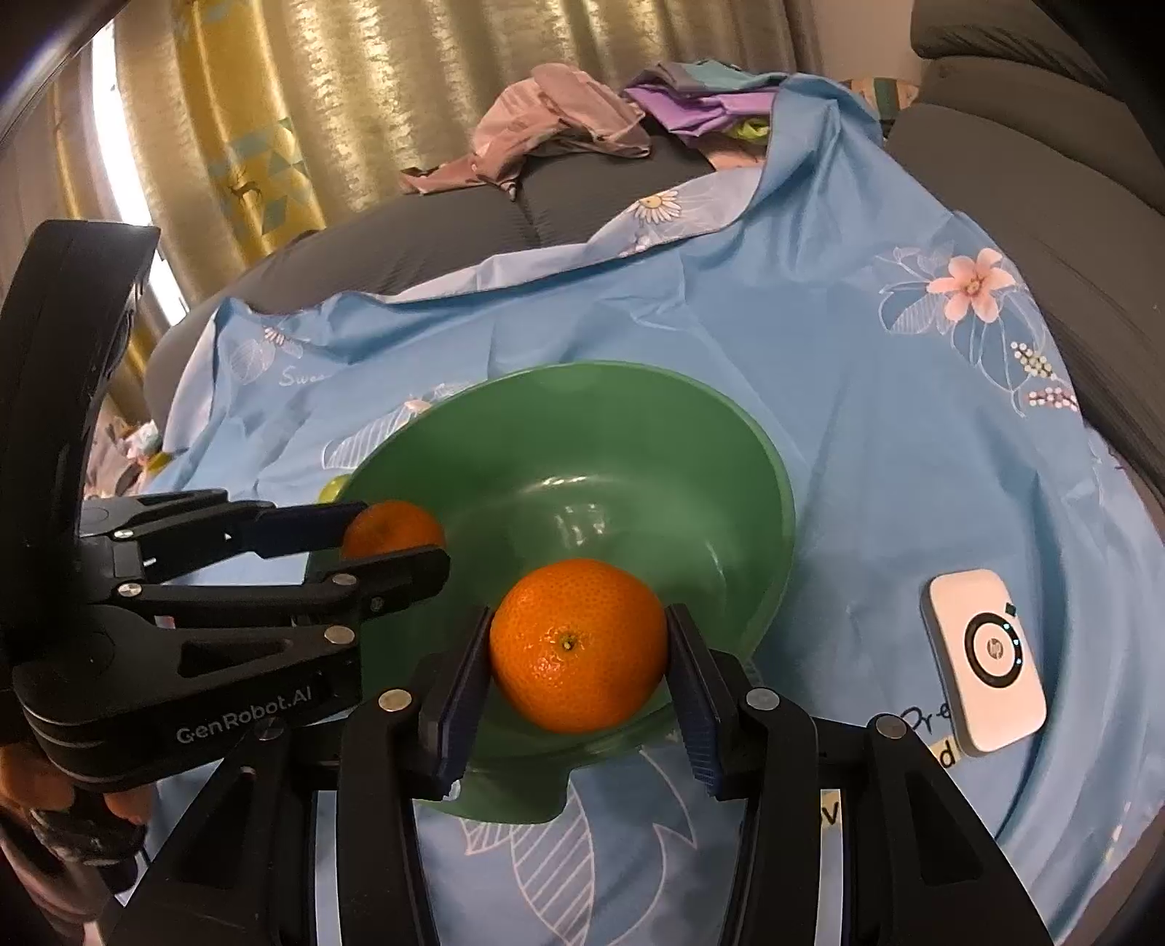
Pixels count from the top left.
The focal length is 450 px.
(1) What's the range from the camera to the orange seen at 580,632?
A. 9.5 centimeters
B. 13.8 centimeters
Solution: A
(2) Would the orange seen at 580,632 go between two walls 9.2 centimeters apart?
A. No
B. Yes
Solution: B
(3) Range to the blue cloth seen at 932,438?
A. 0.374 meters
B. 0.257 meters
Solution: B
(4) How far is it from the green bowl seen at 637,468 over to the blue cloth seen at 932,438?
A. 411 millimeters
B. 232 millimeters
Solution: B
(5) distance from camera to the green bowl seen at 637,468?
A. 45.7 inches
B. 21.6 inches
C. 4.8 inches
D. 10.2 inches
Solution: D
